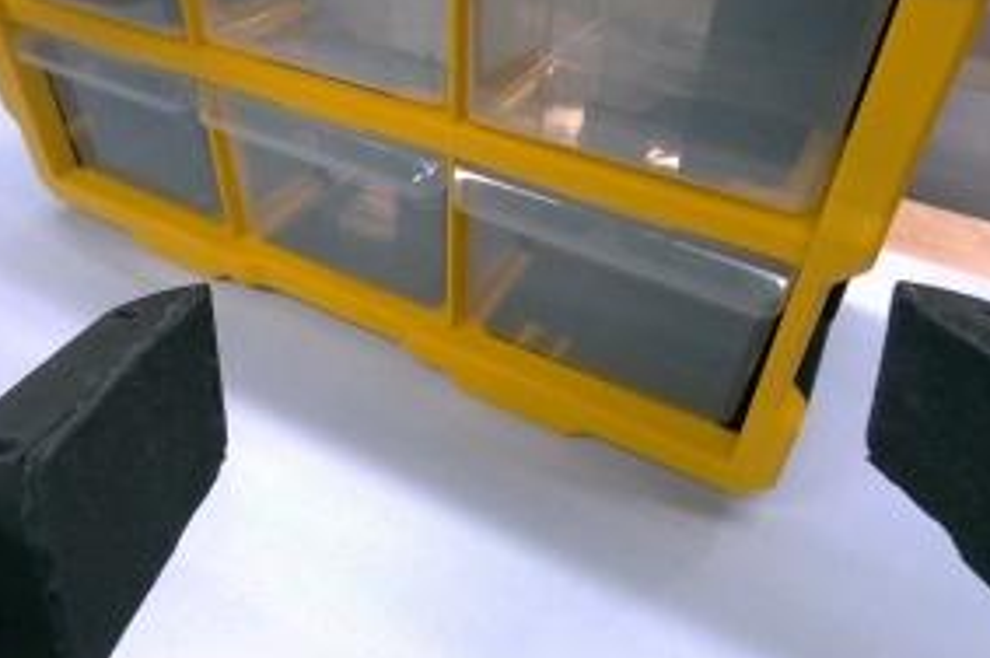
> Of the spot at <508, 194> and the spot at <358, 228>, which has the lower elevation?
The spot at <358, 228> is lower.
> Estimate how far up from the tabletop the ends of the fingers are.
I'd estimate 165 millimetres.
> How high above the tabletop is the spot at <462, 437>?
It's 0 millimetres up.
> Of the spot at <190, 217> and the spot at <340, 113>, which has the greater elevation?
It's the spot at <340, 113>.
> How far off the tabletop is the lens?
The camera is at 240 millimetres.
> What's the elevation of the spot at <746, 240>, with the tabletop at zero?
It's 110 millimetres up.
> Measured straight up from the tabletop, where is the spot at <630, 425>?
It's 22 millimetres up.
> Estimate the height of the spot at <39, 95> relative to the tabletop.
It's 74 millimetres up.
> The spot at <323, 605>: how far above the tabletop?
Its height is 0 millimetres.
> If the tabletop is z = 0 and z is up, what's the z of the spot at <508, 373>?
Its height is 23 millimetres.
